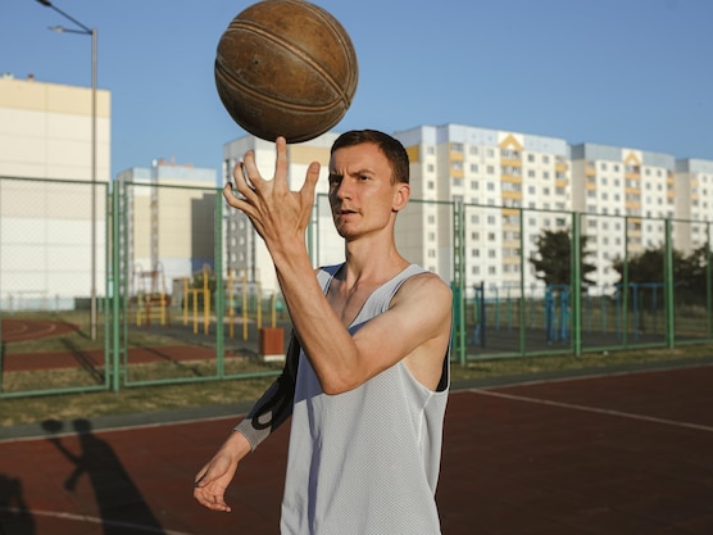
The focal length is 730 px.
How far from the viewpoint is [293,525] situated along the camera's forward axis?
193 cm

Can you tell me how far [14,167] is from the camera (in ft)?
155

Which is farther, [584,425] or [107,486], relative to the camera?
[584,425]

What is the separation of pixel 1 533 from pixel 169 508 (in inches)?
41.0

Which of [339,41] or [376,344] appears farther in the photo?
[339,41]

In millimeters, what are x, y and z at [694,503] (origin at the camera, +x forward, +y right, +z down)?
(5080, 2367, 1653)

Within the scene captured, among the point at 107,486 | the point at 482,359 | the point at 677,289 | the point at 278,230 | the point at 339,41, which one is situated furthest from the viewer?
the point at 677,289

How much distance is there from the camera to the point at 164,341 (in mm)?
19515

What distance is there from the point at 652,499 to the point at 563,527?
96cm

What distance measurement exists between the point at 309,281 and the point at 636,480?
507cm

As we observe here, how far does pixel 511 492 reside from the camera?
17.8ft

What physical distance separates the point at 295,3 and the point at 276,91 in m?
0.29

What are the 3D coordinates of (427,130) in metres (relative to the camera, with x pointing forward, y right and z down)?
(77.88, 7.60, -14.64)

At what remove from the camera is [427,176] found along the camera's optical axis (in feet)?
257

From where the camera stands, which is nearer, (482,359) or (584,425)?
(584,425)

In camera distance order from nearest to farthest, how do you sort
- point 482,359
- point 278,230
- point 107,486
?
point 278,230 → point 107,486 → point 482,359

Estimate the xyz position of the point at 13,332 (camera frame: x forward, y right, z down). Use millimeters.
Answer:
(25447, -11839, 2258)

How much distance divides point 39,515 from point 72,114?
49.0 meters

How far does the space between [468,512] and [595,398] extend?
542 cm

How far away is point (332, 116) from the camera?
223cm

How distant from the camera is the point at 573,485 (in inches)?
218

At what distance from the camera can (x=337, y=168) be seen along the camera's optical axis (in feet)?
6.24

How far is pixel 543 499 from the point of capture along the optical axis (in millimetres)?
5204
